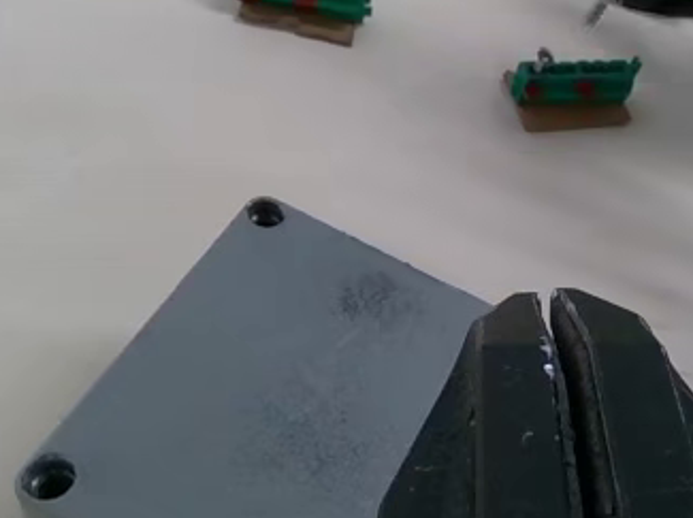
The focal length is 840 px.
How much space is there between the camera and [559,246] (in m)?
0.266

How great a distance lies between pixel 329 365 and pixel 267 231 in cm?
3.5

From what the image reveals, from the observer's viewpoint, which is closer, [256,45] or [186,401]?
[186,401]

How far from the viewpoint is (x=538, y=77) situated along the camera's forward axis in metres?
0.296

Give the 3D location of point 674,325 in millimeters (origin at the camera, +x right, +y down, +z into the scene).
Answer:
(103, 21, 253)

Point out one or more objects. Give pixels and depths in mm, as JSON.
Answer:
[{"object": "lid", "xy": [291, 365], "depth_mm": 165}]

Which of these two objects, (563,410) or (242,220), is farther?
(242,220)

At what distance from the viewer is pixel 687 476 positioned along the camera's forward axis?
61mm

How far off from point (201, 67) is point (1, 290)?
4.08 inches

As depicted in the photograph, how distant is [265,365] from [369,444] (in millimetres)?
25

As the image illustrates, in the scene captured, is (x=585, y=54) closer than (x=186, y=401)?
No

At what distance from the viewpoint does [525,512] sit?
60 millimetres

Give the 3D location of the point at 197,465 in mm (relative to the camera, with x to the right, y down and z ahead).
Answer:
(-25, 36, 151)

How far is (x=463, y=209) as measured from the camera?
269mm

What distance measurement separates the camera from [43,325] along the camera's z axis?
22.5 cm

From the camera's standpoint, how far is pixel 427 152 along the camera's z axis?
28.3cm

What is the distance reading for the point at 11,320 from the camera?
0.224 m

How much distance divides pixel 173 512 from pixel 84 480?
0.016 metres
